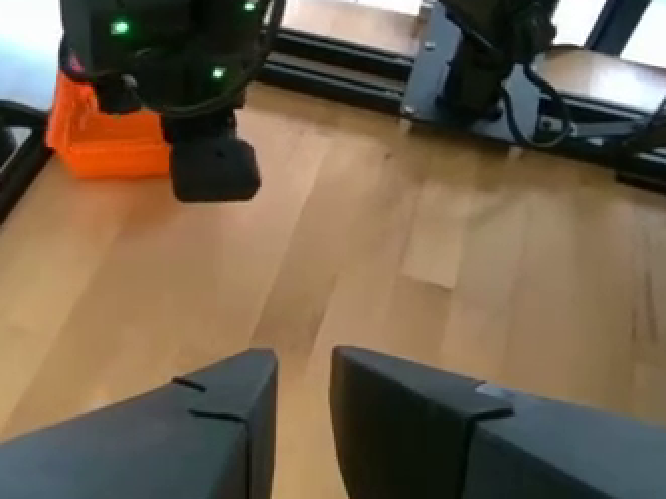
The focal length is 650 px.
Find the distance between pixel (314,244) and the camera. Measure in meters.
about 0.582 meters
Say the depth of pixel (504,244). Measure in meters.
about 0.610 meters
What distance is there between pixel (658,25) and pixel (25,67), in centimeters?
about 169.9 centimeters
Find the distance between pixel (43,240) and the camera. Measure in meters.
about 0.545 meters
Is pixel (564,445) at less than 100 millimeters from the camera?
yes
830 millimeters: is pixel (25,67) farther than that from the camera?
yes
